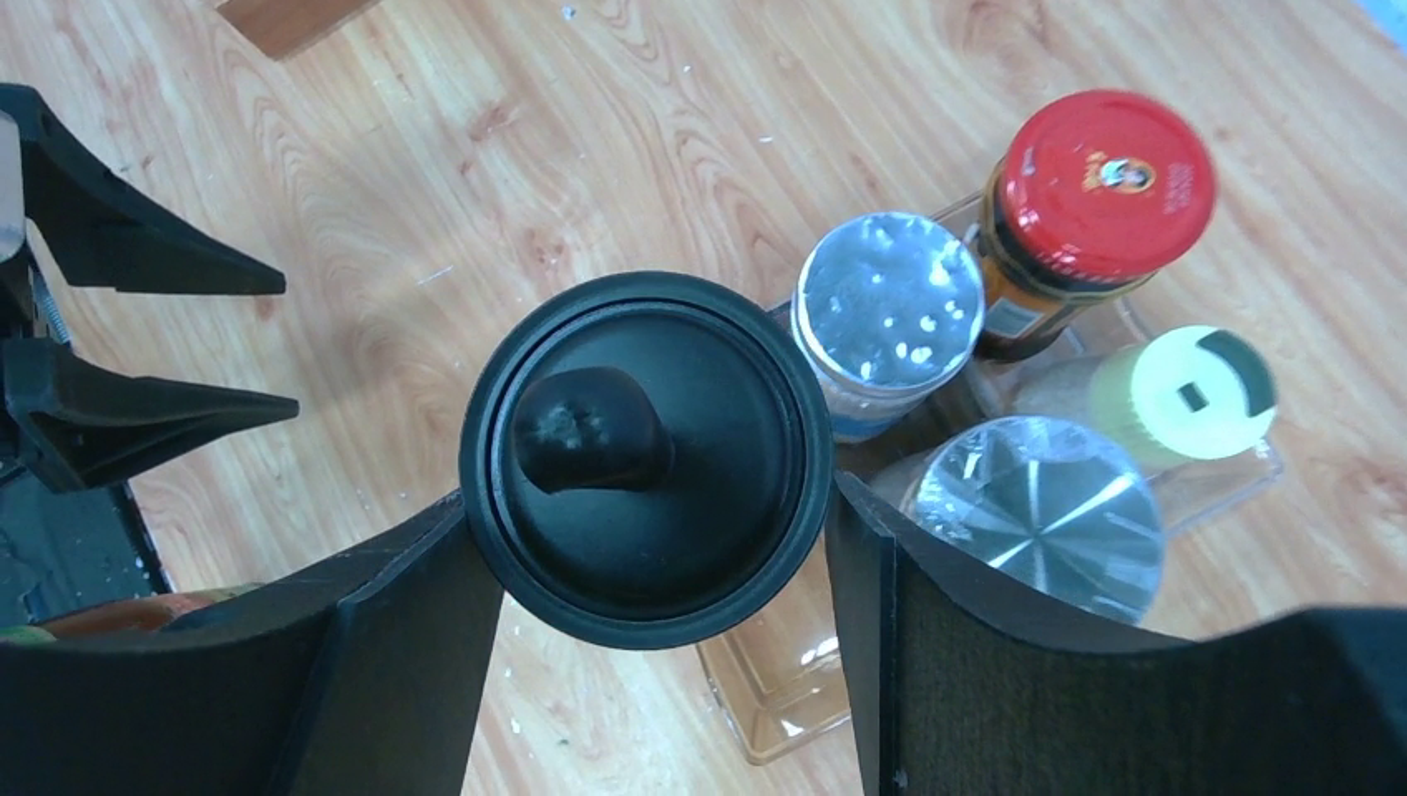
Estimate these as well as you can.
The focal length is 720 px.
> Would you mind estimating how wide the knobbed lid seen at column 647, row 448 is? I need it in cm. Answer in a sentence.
The physical width of the knobbed lid seen at column 647, row 448 comes out to 6.0 cm.
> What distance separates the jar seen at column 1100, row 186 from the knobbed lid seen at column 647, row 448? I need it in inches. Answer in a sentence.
Measured in 3D, the distance from the jar seen at column 1100, row 186 to the knobbed lid seen at column 647, row 448 is 8.1 in.
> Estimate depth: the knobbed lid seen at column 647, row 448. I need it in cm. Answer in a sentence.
The range from the camera to the knobbed lid seen at column 647, row 448 is 9.1 cm.
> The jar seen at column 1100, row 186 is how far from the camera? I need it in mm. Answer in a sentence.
In this image, the depth of the jar seen at column 1100, row 186 is roughly 226 mm.
